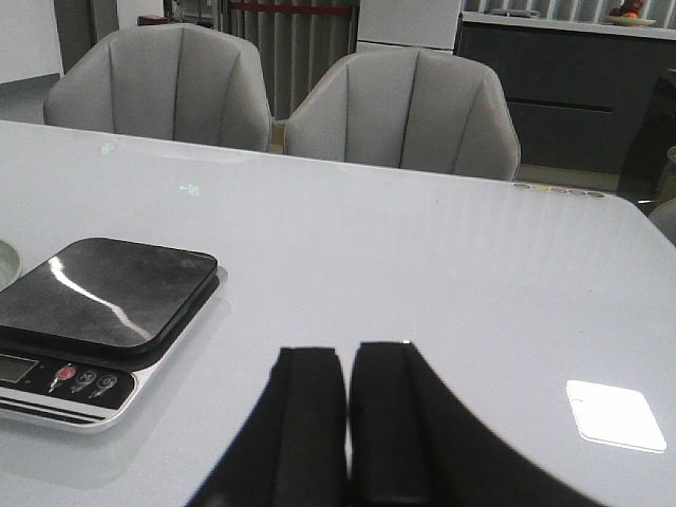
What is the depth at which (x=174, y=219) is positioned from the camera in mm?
629

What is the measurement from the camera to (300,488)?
0.226 feet

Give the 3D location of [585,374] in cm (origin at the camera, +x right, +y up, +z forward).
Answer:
(19.9, -10.6, 41.6)

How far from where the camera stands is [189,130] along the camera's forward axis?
119.4 cm

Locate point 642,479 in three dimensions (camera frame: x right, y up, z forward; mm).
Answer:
(192, -149, 327)

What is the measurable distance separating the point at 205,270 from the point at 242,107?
726 millimetres

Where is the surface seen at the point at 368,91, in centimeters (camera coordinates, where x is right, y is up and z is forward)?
(7.1, 32.2, 112.0)

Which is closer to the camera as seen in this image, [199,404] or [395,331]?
[199,404]

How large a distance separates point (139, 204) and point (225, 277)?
24.5 centimetres

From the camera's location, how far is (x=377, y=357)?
10.4 cm

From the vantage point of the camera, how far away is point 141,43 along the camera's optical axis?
1.16 metres

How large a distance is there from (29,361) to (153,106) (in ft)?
3.12

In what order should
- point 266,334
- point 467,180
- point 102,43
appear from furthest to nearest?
point 102,43 > point 467,180 > point 266,334

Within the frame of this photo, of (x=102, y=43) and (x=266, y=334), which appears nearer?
(x=266, y=334)

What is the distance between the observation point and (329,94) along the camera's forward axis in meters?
1.10

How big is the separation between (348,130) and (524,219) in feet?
1.72

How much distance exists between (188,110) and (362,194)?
2.030ft

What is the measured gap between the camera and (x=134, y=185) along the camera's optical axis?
0.72 meters

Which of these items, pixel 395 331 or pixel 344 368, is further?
pixel 395 331

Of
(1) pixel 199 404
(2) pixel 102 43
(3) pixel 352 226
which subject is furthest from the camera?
(2) pixel 102 43

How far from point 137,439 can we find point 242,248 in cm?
27.0

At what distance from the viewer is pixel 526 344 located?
0.45 meters

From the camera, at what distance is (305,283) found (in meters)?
0.51
